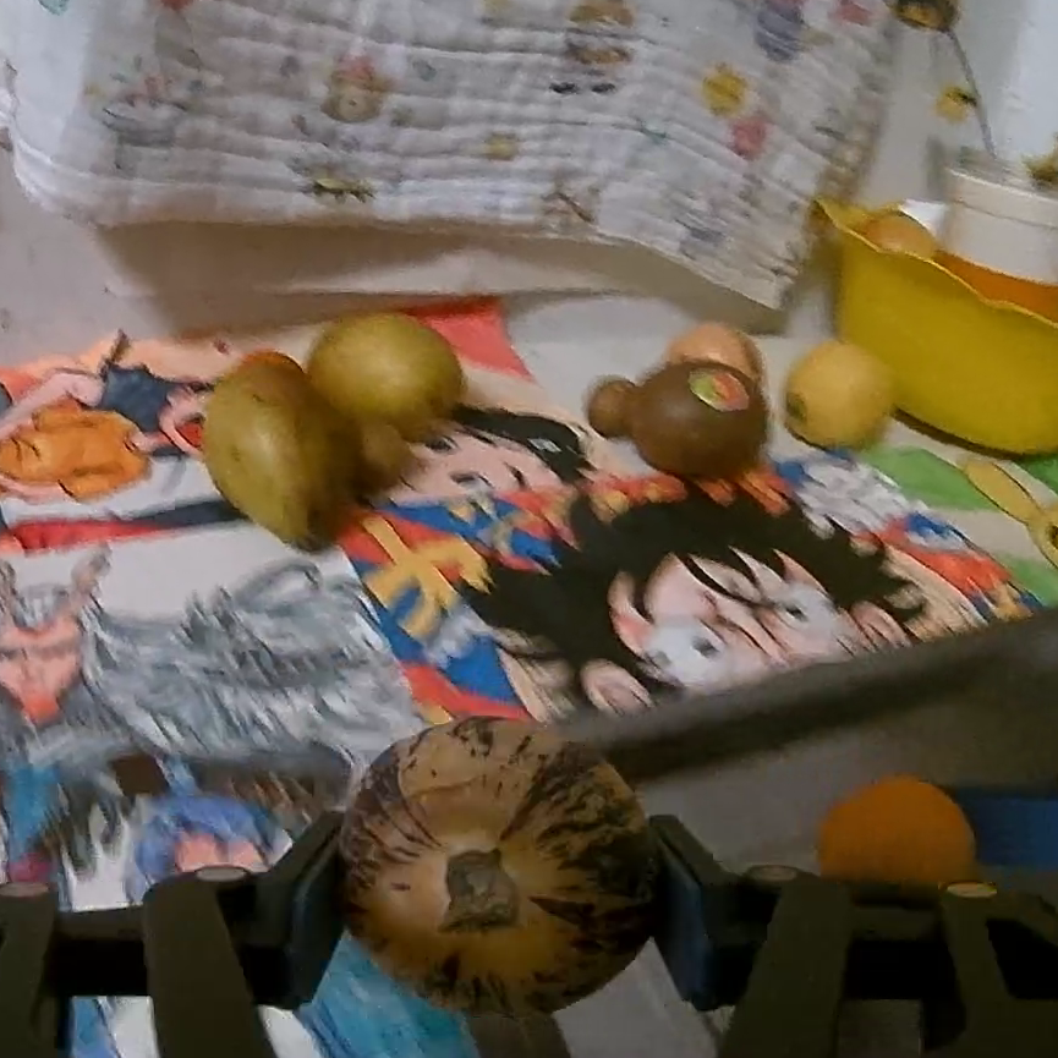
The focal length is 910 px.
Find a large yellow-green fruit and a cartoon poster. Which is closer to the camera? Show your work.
Large yellow-green fruit: pixel (498, 850), depth: about 12.3 cm
Cartoon poster: pixel (607, 591), depth: about 31.7 cm
Compare the depths: 12.3 < 31.7
Closer: large yellow-green fruit
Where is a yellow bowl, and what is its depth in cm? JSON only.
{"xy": [1014, 382], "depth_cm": 41.0}
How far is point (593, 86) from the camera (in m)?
0.389
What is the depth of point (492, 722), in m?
0.140
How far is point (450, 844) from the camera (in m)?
0.124
